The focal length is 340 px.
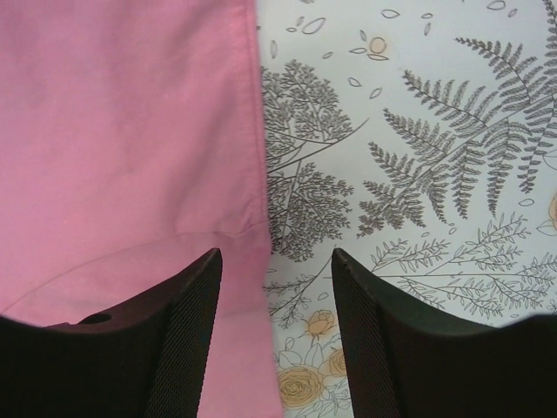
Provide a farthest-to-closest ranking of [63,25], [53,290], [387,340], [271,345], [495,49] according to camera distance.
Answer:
1. [271,345]
2. [53,290]
3. [495,49]
4. [63,25]
5. [387,340]

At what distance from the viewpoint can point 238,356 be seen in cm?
22.0

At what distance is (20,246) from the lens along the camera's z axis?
17.9cm

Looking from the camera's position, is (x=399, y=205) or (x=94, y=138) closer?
(x=94, y=138)

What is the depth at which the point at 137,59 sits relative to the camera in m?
0.153

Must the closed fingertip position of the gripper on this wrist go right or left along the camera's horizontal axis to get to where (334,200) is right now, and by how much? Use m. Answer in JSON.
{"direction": "right", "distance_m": 0.032}

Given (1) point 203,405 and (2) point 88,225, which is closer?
(2) point 88,225

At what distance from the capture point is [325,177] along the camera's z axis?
0.598ft

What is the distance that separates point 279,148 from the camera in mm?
174

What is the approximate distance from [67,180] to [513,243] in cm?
25.7

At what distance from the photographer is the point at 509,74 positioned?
0.171 meters

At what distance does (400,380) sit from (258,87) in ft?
0.449

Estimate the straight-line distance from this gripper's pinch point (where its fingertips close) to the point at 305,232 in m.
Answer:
0.047

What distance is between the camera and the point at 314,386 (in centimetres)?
23.7

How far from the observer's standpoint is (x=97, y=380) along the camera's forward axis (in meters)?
0.056

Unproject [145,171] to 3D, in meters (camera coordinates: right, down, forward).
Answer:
(-0.067, -0.021, 0.171)

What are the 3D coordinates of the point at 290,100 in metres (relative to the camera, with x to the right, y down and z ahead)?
(0.006, -0.055, 0.166)

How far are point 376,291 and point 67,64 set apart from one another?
16.0cm

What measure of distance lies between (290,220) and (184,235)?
0.058 metres

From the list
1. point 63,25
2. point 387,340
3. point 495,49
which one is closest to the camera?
point 387,340

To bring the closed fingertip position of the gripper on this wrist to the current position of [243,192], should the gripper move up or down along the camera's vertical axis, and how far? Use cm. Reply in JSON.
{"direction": "up", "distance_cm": 3.0}

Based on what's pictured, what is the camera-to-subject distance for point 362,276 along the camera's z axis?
109 millimetres

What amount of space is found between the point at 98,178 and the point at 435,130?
0.175 m

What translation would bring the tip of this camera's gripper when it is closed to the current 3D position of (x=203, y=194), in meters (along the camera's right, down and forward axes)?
(-0.038, -0.029, 0.028)

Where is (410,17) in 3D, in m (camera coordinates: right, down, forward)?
(0.061, -0.091, 0.158)

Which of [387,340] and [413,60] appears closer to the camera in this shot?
[387,340]

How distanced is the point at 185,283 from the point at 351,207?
0.114 meters
